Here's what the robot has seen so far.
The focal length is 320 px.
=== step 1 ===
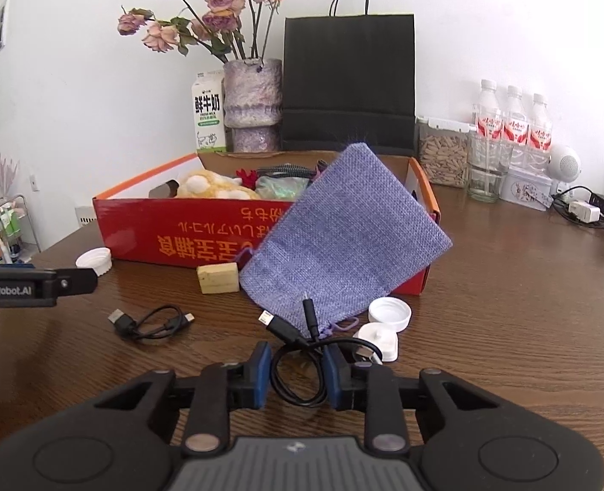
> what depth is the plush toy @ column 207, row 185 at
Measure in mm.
Somewhere near 328 mm.
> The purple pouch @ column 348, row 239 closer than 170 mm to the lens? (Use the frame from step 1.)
no
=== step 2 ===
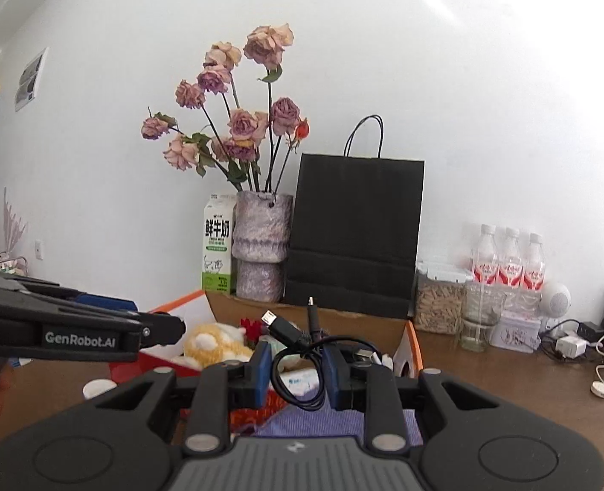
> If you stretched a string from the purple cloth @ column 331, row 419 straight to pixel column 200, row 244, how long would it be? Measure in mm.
Roughly 723 mm.
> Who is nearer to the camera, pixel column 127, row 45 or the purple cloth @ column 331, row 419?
Going with the purple cloth @ column 331, row 419.
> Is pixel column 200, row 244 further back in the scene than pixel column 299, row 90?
yes
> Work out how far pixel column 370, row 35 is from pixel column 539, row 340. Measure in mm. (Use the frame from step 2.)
Looks like 792 mm.
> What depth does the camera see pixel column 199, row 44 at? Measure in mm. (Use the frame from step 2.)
Approximately 813 mm.
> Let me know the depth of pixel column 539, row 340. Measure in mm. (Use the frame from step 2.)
Depth: 474 mm.
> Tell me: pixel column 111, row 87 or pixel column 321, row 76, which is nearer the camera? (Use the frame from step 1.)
pixel column 321, row 76
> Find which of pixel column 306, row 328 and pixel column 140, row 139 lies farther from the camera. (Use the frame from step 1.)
Pixel column 140, row 139 lies farther out.
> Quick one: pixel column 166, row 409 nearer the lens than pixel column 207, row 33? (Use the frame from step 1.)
yes
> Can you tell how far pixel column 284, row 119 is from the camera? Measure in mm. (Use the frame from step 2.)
Its depth is about 567 mm.
